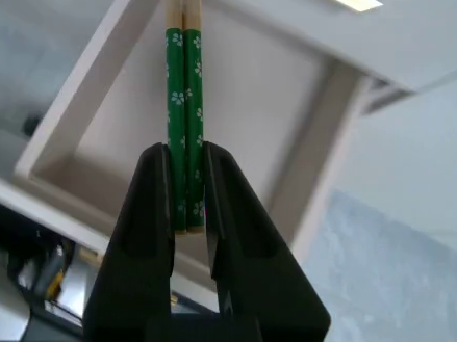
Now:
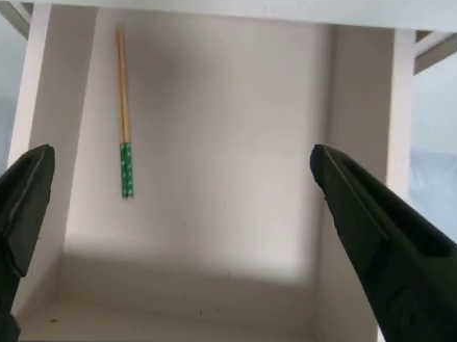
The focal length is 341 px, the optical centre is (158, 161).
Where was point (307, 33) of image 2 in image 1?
[311, 62]
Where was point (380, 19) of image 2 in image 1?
[358, 49]
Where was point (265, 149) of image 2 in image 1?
[252, 133]
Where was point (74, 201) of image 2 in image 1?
[95, 118]
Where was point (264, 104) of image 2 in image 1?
[262, 101]
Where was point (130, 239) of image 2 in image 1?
[128, 162]
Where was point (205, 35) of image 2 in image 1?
[238, 35]
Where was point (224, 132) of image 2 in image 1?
[226, 110]
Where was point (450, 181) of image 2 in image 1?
[372, 230]
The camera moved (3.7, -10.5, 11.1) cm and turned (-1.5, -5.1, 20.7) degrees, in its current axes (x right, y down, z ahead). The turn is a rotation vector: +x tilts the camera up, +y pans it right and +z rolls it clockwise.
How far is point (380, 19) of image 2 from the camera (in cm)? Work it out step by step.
In image 1: (358, 49)
Lens distortion: small
Without the rotation = (358, 49) rotated by (1.5, 5.1, -20.7) degrees = (344, -41)
Parallax in y = -41 - 19 = -60 px
Pixels from centre = -41 - 161 = -202 px
Depth = (focal length * move down - pixels from centre * move ahead) / parallax = (341 * (-10.5) - (-202) * 11.1) / (-60) = (-3580.5 - (-2242.2)) / (-60) = -1338.3 / (-60) = 22.3 cm
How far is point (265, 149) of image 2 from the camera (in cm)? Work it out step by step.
In image 1: (252, 133)
Lens distortion: small
Without the rotation = (252, 133) rotated by (1.5, 5.1, -20.7) degrees = (267, 85)
Parallax in y = 85 - 149 = -64 px
Pixels from centre = 85 - 161 = -76 px
Depth = (focal length * move down - pixels from centre * move ahead) / parallax = (341 * (-10.5) - (-76) * 11.1) / (-64) = (-3580.5 - (-843.6)) / (-64) = -2736.9 / (-64) = 42.8 cm
